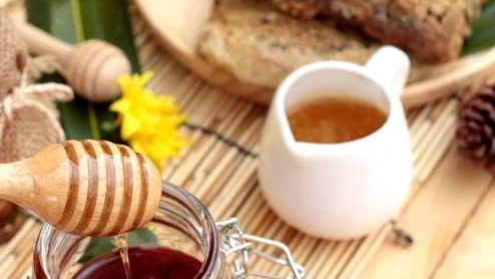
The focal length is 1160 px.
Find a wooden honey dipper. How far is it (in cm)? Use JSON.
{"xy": [81, 62], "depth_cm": 52.1}
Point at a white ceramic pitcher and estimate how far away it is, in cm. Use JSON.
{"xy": [345, 167], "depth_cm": 45.0}
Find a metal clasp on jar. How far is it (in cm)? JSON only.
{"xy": [255, 251], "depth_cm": 43.4}
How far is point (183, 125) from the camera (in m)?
0.541
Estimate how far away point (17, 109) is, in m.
0.462
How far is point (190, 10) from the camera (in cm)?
56.2
